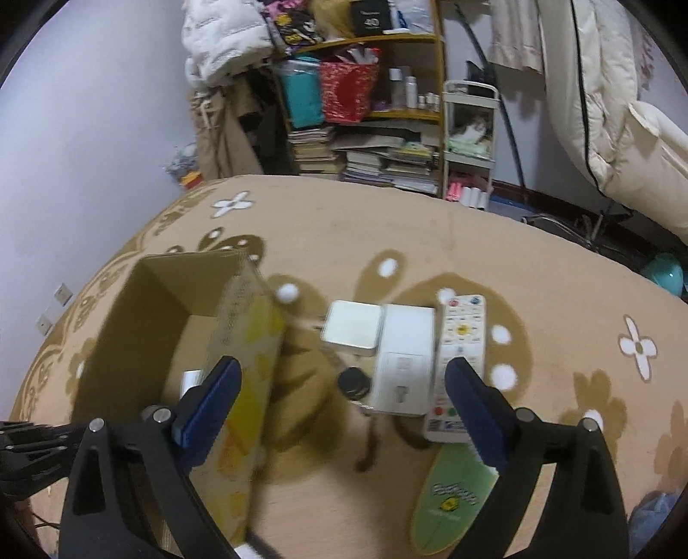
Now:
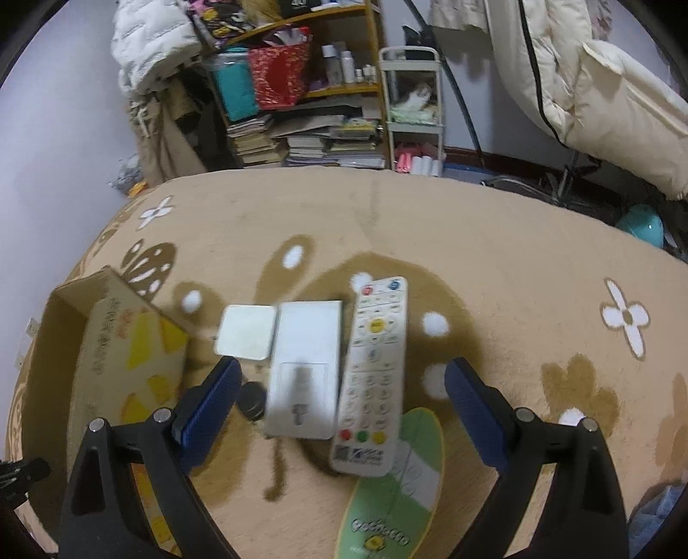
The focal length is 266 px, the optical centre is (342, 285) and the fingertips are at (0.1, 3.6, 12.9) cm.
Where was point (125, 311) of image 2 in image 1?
[250, 291]
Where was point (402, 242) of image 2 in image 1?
[475, 267]
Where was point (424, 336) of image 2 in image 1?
[493, 342]
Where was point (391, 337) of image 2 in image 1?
[475, 339]
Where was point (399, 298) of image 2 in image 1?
[480, 311]
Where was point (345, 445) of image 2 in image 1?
[437, 419]
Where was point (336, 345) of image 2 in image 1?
[431, 342]
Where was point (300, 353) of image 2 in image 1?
[402, 346]
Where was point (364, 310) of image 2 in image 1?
[452, 317]
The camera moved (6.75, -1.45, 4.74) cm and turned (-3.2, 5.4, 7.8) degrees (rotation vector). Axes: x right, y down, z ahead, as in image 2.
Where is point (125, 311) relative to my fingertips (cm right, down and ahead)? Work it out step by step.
Same point in image 1: (250, 291)
Lens distortion: too large to triangulate
Depth by eye ≈ 14.3 cm
Right of the camera ≈ -15.7 cm
Down from the camera ≈ 1.9 cm
From the fingertips = (right, down, depth) - fingertips = (-15.7, 1.9, 14.3) - (0.1, 3.6, 12.9) = (-15.8, -1.7, 1.4) cm
Between the fingers? no
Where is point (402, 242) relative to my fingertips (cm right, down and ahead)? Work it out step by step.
Same point in image 1: (475, 267)
Lens distortion: too large to triangulate
Depth by eye ≈ 24.9 cm
Right of the camera ≈ 5.7 cm
Down from the camera ≈ -4.2 cm
From the fingertips = (right, down, depth) - fingertips = (5.7, -4.2, 24.9) - (0.1, 3.6, 12.9) = (5.6, -7.8, 12.0) cm
Between the fingers? no
